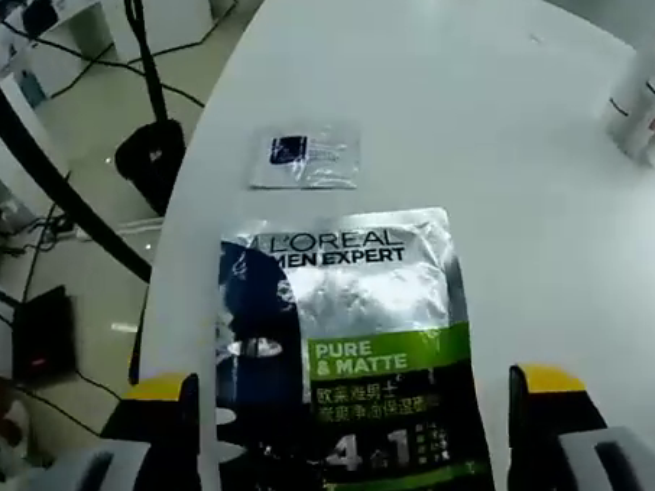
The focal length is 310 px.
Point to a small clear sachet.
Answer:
(305, 156)

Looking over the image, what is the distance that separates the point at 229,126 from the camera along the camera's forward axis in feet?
0.605

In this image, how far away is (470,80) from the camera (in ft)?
0.717

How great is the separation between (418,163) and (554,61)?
0.342m

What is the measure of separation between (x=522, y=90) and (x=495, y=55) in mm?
74

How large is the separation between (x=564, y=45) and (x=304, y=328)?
0.601 meters

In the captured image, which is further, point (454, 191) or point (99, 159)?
point (99, 159)

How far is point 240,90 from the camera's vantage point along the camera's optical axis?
0.676 feet

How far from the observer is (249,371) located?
0.109 meters

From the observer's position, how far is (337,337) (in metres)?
0.116

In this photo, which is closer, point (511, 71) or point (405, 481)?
point (405, 481)

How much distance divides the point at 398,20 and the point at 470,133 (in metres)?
0.227

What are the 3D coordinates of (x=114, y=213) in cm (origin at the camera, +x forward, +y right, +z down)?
(109.2, -93.1, -13.1)

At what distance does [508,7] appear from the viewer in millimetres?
401

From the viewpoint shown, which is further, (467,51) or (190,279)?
(467,51)

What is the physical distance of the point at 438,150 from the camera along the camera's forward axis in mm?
170

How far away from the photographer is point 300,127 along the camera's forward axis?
181 millimetres

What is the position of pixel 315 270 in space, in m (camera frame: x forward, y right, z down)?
(0.130, -0.005, 0.011)
